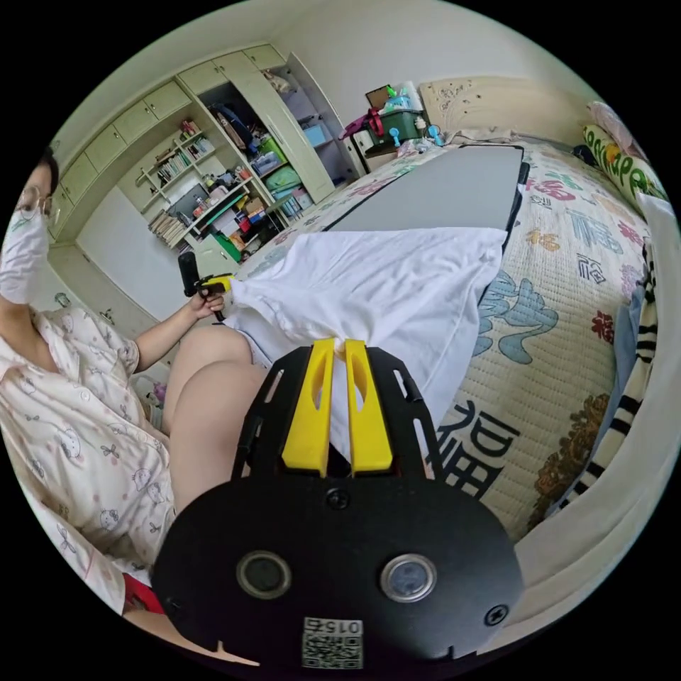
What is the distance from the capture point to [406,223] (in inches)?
20.78

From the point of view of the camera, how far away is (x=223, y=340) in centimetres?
49.5

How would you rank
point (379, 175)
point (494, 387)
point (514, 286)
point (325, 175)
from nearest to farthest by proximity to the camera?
point (494, 387) → point (514, 286) → point (379, 175) → point (325, 175)

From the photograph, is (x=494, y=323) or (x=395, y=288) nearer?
(x=494, y=323)

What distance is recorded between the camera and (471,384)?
263 millimetres

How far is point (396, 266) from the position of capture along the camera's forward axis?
0.43 metres

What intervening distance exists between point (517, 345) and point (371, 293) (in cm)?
30.2

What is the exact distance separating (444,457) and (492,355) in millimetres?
175

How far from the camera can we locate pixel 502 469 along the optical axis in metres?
0.18

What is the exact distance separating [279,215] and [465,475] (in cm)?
399.0

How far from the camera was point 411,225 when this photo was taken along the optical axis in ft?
1.66

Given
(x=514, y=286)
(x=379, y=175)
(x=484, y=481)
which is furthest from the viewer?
(x=379, y=175)

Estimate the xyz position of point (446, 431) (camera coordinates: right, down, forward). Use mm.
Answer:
(150, 120, 248)

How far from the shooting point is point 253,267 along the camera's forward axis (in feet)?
3.35

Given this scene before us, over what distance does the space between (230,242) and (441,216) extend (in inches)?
150.71

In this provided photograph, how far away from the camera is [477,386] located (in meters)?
0.26

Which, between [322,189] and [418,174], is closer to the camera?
[418,174]

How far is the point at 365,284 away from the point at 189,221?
3690mm

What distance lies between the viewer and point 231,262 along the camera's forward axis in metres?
3.00

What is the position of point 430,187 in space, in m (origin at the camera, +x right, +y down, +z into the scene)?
(0.378, -0.670, 0.637)

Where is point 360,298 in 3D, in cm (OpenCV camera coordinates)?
(4.2, -10.6, 42.7)

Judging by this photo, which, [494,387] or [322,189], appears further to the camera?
[322,189]

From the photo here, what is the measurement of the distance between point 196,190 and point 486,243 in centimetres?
413.1
